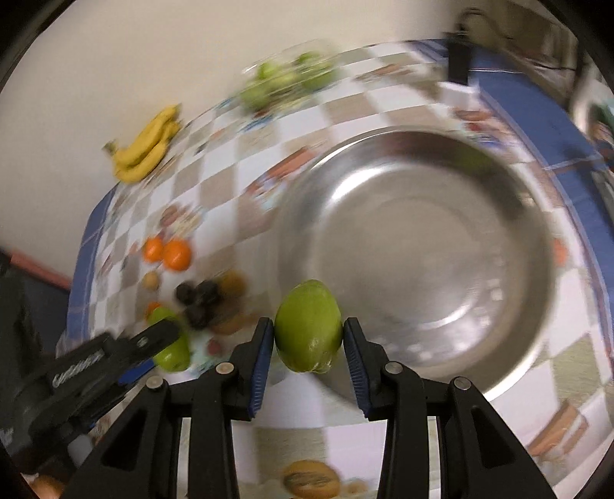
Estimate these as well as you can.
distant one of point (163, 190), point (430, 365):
point (163, 190)
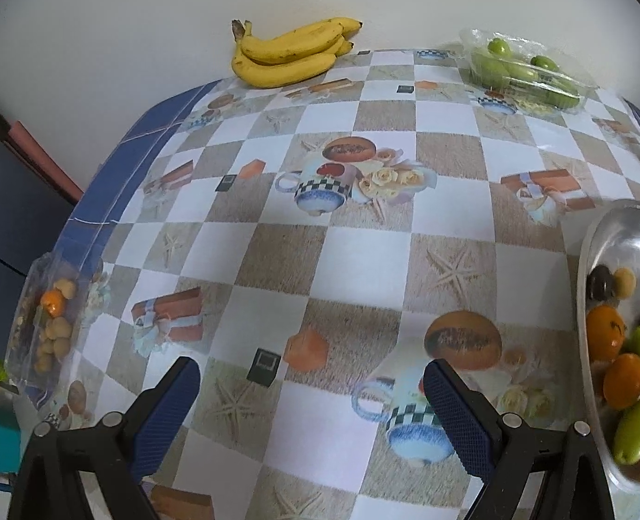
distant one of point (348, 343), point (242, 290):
point (242, 290)
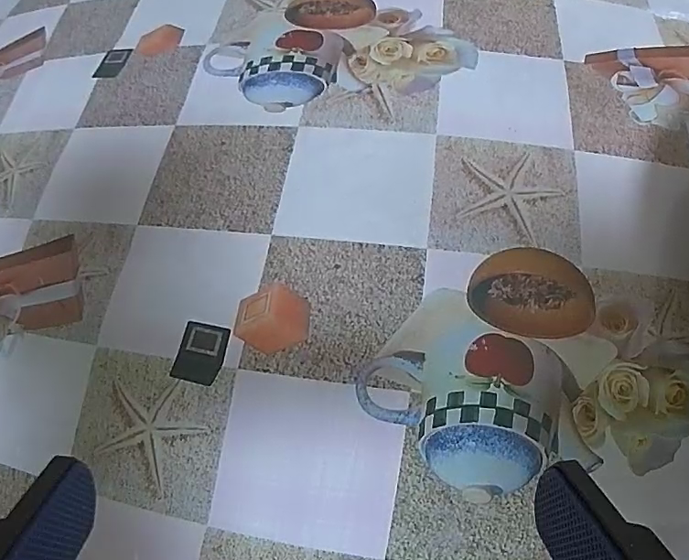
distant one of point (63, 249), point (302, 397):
point (63, 249)
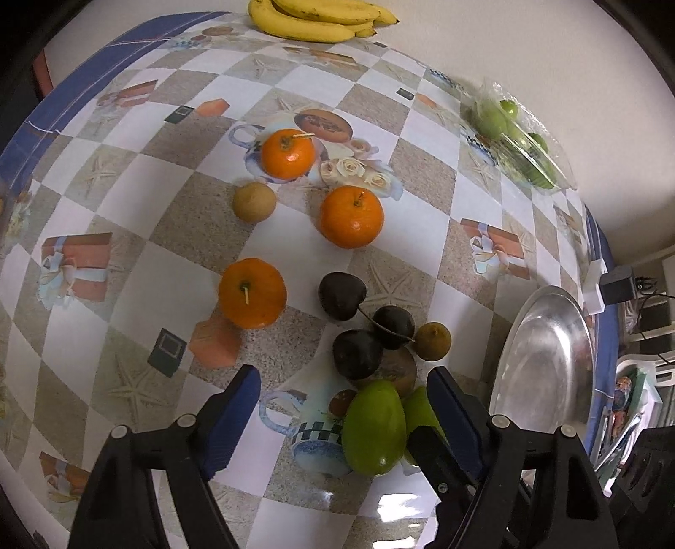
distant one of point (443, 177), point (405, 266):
point (443, 177)
